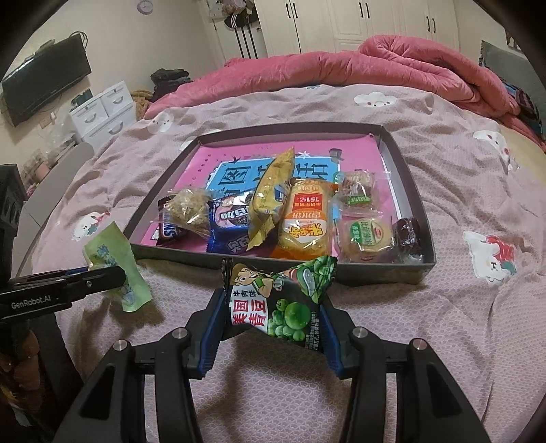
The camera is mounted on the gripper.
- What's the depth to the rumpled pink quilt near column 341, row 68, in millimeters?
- I'd say 476 millimeters.
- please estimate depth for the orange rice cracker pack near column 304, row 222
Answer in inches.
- I'd estimate 6.4 inches.
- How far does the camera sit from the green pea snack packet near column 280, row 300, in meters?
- I'd estimate 0.098 meters.
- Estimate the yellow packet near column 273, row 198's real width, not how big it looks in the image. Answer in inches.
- It's about 1.0 inches across.
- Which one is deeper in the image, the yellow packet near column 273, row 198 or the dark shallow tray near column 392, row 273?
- The yellow packet sits farther back.
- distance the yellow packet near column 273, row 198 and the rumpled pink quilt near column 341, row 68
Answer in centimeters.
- I get 64.4 centimeters.
